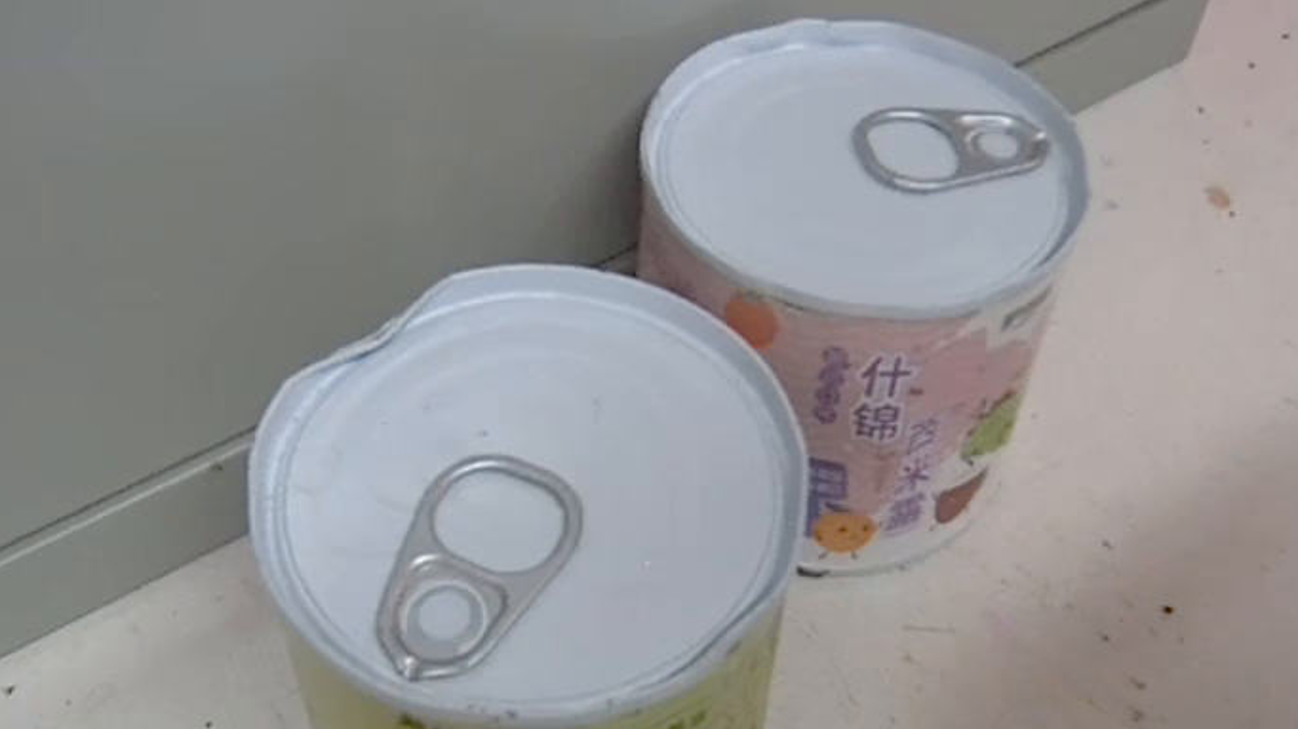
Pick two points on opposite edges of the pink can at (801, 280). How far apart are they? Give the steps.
True size ≈ 6.7 cm
Opposite edges: (642, 229), (1033, 356)
Apparent size = √((1033 − 642)² + (356 − 229)²) = 411 px
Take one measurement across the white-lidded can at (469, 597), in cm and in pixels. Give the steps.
True size ≈ 6.4 cm
Opposite edges: (275, 597), (783, 597)
Apparent size = 783 − 275 = 508 px
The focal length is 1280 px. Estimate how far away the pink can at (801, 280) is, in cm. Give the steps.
Distance from the camera = focal length × true size / apparent size = 1280 × 6.7 / 411 = 20.9 cm
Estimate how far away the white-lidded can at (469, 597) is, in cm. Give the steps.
Distance from the camera = focal length × true size / apparent size = 1280 × 6.4 / 508 = 16.1 cm
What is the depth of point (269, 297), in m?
0.214
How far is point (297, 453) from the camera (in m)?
0.174
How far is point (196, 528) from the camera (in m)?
0.234
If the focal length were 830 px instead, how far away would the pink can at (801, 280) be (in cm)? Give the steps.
Distance from the camera = focal length × true size / apparent size = 830 × 6.7 / 411 = 13.5 cm
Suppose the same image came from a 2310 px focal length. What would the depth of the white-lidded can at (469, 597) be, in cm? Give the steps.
Distance from the camera = focal length × true size / apparent size = 2310 × 6.4 / 508 = 29.1 cm
